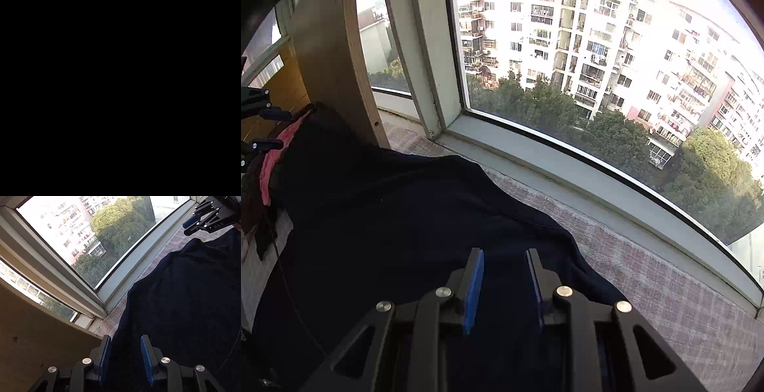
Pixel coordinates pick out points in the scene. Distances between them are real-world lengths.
Distance (point [158, 375], point [112, 283]) ... 367 mm.
farther item, point [158, 381] vs point [105, 306] ... Point [105, 306].
point [158, 375] z-depth ... 60 mm.
real distance point [198, 370] to point [158, 381] ... 28 mm.
point [154, 361] depth from viewpoint ... 70 mm.
more remote of point [198, 370] and point [112, 283] ... Point [112, 283].
viewer distance to point [112, 283] ... 413 mm.
3D distance between point [105, 306] and point [112, 283] ... 87 mm.
